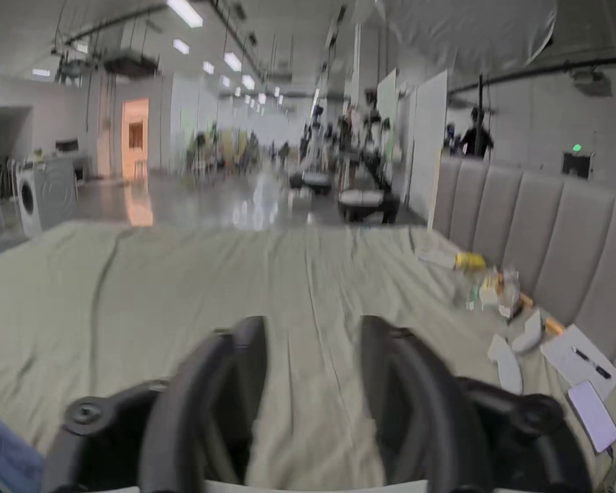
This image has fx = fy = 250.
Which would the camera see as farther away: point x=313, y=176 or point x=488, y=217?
point x=313, y=176
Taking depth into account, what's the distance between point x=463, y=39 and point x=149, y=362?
1499 mm
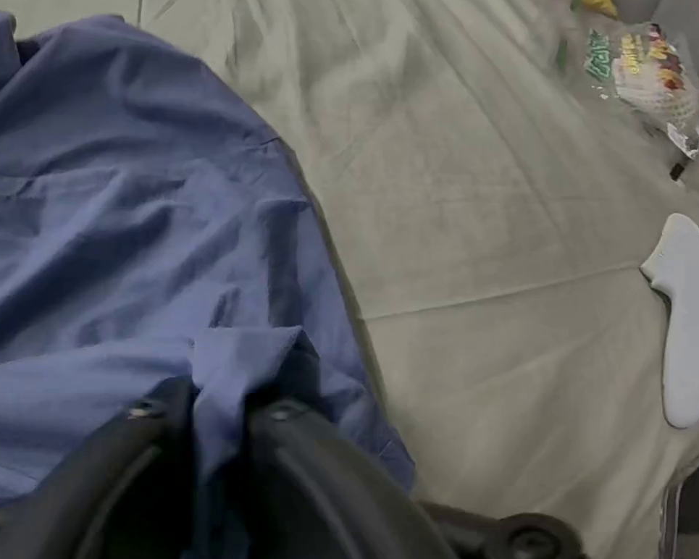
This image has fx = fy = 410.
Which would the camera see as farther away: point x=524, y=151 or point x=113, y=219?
point x=524, y=151
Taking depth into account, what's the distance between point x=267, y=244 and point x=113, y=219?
64 mm
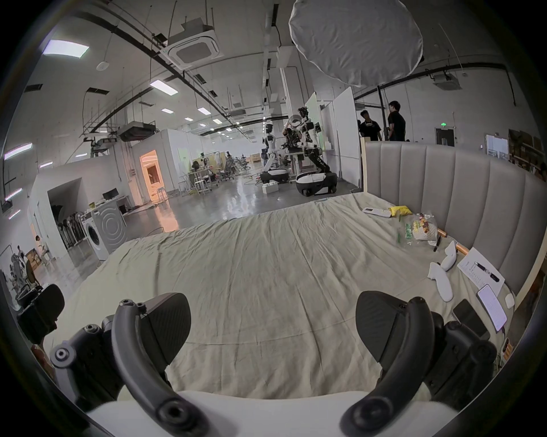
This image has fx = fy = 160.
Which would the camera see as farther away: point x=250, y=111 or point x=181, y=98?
point x=250, y=111
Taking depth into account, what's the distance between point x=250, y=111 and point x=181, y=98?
3244 mm
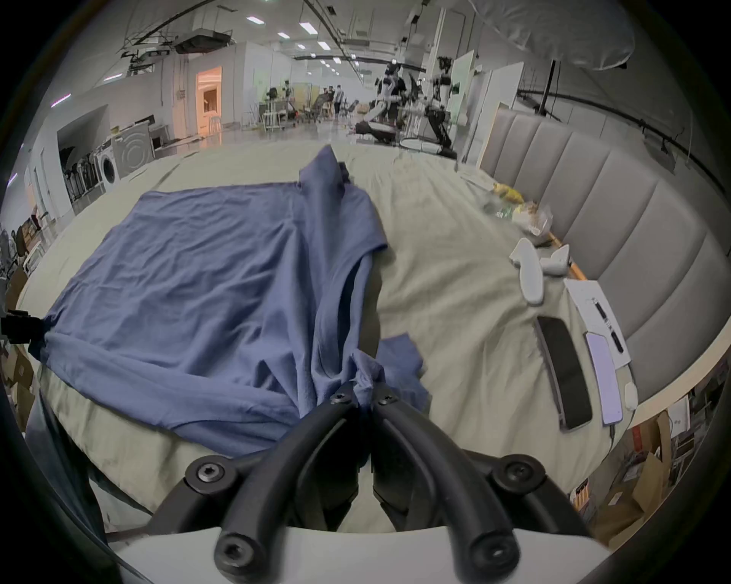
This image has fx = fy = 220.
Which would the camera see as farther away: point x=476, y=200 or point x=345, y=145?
point x=345, y=145
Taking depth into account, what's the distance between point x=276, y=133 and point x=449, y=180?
4809 mm
